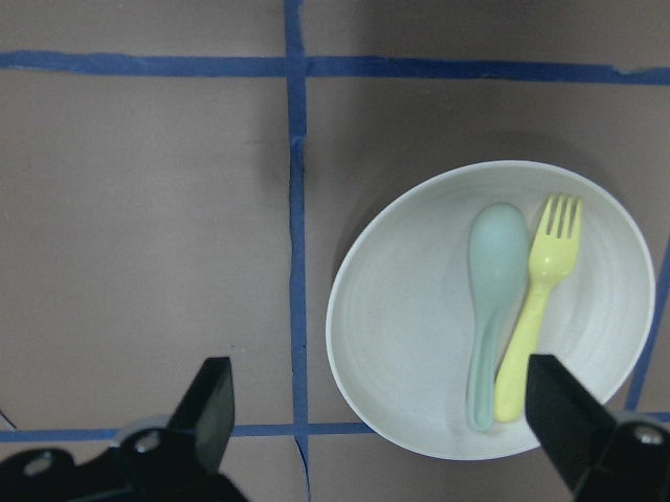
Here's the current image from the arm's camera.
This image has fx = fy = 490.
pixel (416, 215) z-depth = 291 millimetres
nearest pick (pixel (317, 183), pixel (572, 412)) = pixel (572, 412)
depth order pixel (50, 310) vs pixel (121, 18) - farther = pixel (50, 310)
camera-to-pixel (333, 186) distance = 281 millimetres
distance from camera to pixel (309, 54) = 255 millimetres
